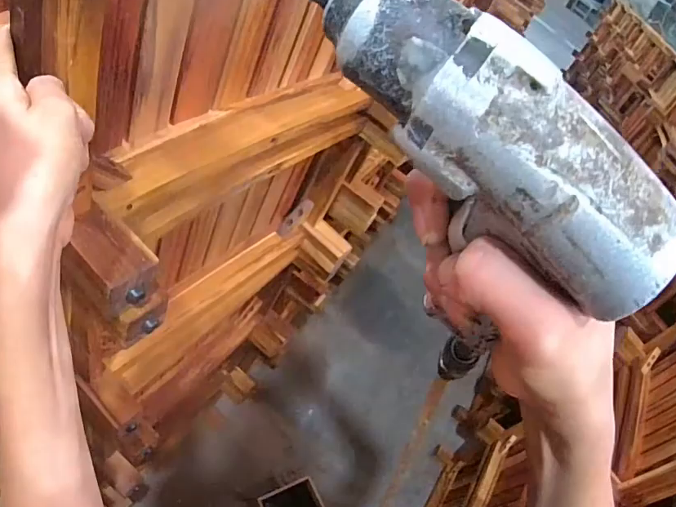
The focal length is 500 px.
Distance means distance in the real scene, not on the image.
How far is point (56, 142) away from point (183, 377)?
0.842 metres

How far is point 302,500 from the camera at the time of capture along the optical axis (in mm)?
1406

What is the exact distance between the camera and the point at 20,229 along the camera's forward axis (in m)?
0.188

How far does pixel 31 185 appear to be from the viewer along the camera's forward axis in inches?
7.53

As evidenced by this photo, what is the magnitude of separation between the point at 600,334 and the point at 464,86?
10.9 centimetres

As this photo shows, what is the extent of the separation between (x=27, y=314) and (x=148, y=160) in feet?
0.821

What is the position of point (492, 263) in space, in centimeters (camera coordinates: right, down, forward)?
(5.2, 0.2, 16.2)

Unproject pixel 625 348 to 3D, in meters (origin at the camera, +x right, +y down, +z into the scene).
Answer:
(0.797, 0.213, 1.187)

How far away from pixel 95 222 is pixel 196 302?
36.7 cm

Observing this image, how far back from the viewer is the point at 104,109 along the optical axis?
1.166 ft

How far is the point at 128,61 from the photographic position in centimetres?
34.1

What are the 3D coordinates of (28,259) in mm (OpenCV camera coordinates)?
(-134, -1, 191)

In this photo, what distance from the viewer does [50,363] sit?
22.2 cm

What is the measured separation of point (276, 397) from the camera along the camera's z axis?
168.8cm

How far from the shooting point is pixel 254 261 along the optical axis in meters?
0.802

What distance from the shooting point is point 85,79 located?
0.844 feet
